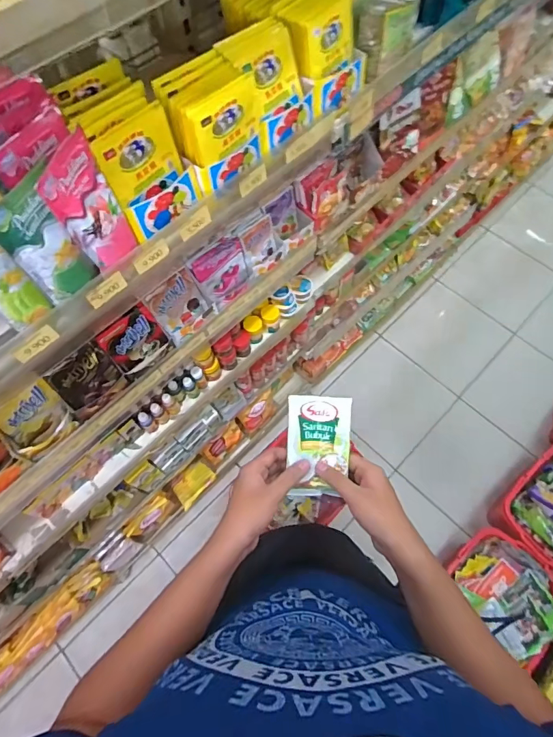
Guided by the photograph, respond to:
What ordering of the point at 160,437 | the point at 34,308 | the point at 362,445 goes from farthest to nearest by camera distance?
the point at 362,445 > the point at 160,437 > the point at 34,308

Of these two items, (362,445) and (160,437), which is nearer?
(160,437)

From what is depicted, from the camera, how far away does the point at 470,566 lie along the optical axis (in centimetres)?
129.4

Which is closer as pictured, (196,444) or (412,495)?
(196,444)

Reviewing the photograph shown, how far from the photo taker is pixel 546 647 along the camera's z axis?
120.3 centimetres

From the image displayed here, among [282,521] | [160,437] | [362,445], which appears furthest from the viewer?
[362,445]

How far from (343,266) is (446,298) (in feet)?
3.14

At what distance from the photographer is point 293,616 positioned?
426 millimetres

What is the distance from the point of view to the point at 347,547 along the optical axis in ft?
2.03

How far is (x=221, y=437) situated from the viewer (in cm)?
137.0

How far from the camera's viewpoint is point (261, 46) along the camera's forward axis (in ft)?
1.82

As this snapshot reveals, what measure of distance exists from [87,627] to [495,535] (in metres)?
1.43

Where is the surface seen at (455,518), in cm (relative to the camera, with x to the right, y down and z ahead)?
(65.9, 55.1, 154.4)

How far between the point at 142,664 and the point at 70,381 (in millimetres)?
441

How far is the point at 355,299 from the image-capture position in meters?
1.46

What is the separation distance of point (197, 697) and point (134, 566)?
4.660 ft

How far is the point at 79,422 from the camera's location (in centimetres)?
71.0

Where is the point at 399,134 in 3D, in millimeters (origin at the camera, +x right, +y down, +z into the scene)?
(272, -519, 932)

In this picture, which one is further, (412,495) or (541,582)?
(412,495)

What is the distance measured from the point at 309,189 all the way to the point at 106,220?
456 millimetres

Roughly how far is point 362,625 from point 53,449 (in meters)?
0.54

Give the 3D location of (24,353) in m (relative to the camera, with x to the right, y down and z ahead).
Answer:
(-0.299, -0.017, 0.499)

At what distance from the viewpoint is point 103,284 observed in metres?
0.53
